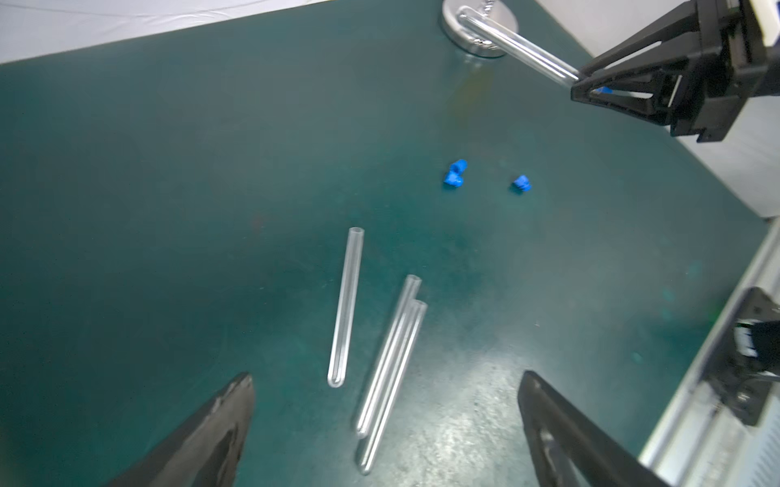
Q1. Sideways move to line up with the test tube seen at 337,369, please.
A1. 4.7 centimetres to the left

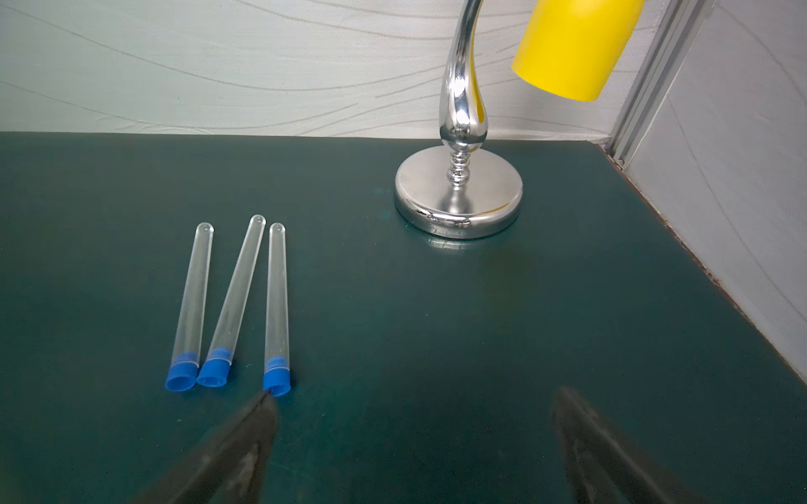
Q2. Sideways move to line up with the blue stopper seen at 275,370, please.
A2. 9.4 centimetres to the left

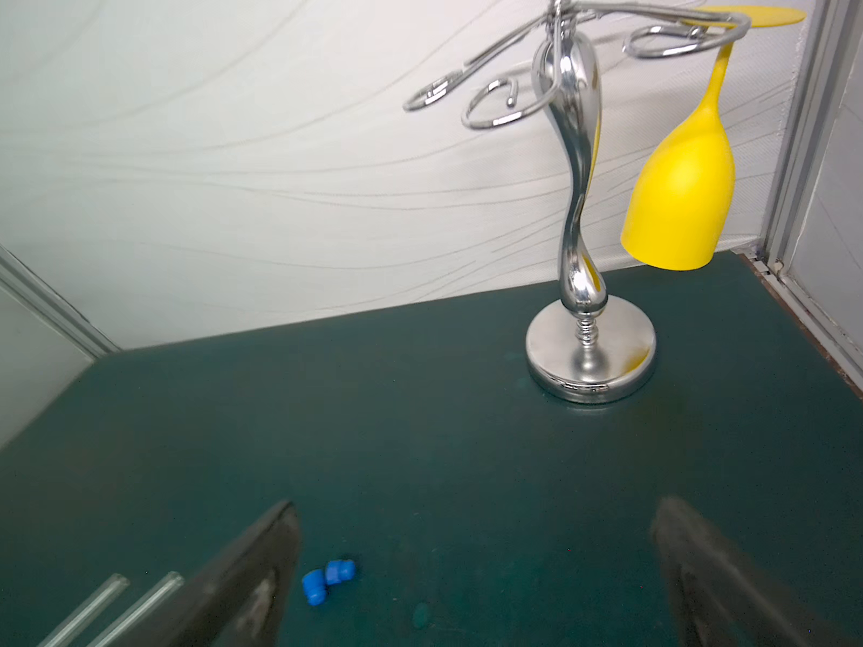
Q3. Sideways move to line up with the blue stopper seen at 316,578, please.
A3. 13.7 centimetres to the left

